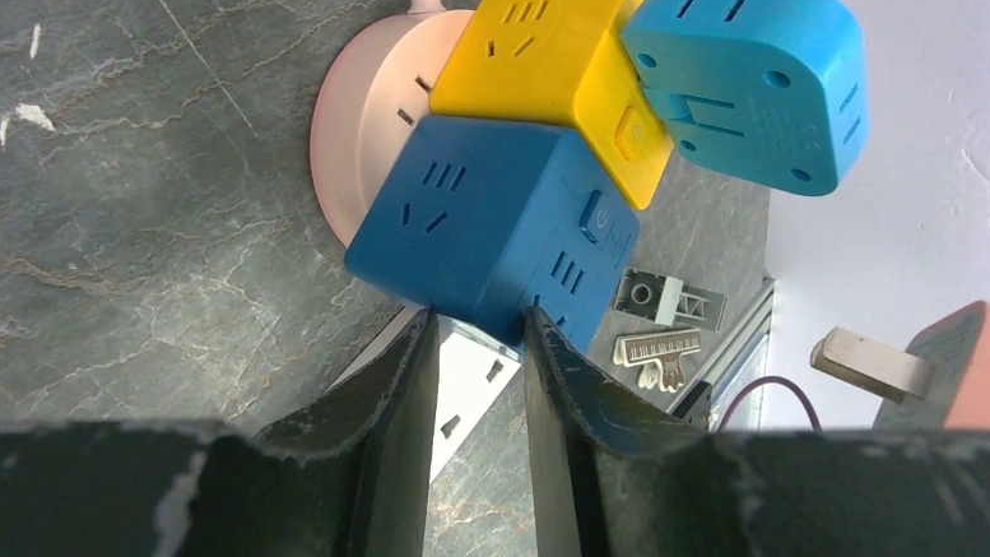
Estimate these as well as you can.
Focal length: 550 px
Prompt: If a robot that mixes up left and right were told to grab the one on the right in this view, which of the light blue cube located at (x=752, y=78) or the yellow cube located at (x=554, y=60) would it grab?
Response: the yellow cube

Prompt: If this photo were rotated 90 degrees clockwise, would the light blue cube located at (x=752, y=78) end up above or below the dark blue cube socket located at (x=497, y=219)?
Response: below

